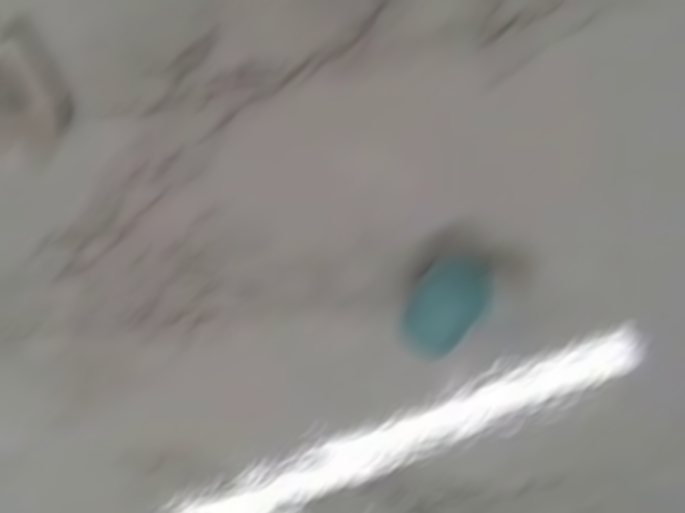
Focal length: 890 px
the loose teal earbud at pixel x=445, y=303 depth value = 18.5 cm
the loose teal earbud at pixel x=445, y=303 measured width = 1.5 cm
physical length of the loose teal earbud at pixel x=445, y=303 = 2.3 cm
